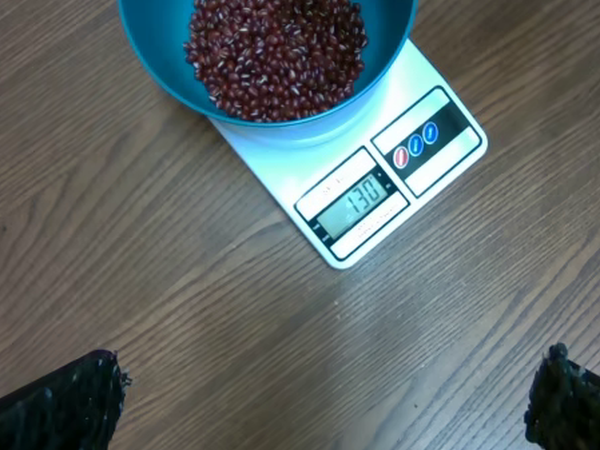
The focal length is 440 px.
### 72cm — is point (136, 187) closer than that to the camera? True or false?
true

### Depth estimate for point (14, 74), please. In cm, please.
35.3cm

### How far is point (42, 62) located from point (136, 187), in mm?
126mm

